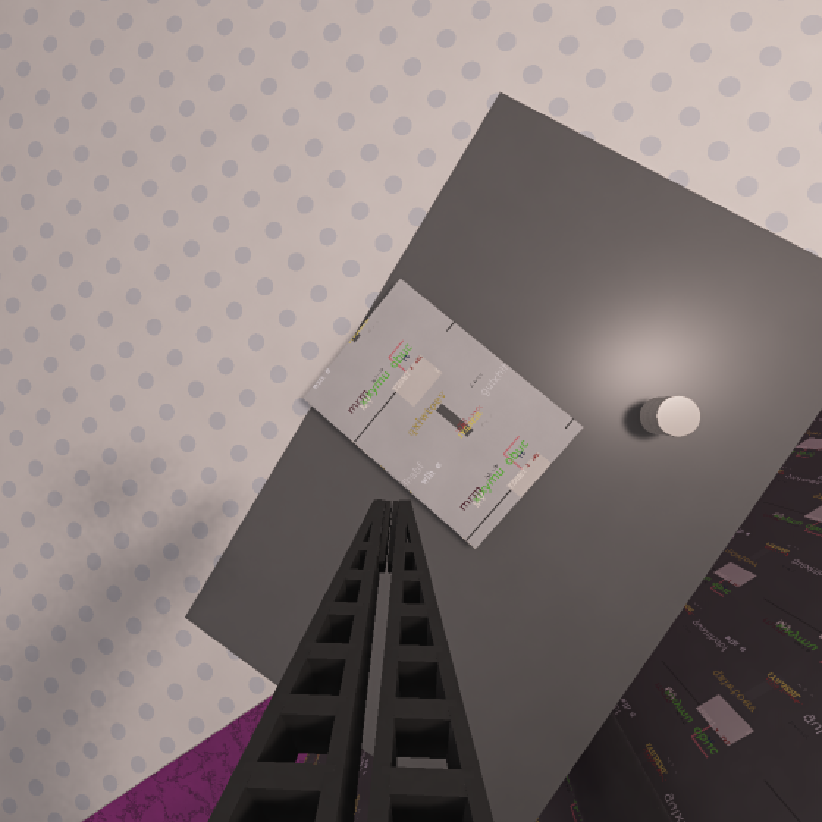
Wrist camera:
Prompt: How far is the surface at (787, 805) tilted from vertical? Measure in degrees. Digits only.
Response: 0

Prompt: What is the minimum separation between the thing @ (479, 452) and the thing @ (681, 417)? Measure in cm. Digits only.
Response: 6.0

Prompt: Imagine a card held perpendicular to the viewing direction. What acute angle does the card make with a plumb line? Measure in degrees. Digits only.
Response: 84

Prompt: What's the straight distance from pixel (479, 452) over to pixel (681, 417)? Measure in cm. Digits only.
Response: 18.8

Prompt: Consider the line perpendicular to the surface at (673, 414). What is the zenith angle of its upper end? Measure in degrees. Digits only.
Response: 0

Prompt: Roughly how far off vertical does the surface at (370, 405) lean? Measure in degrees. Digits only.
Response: 90

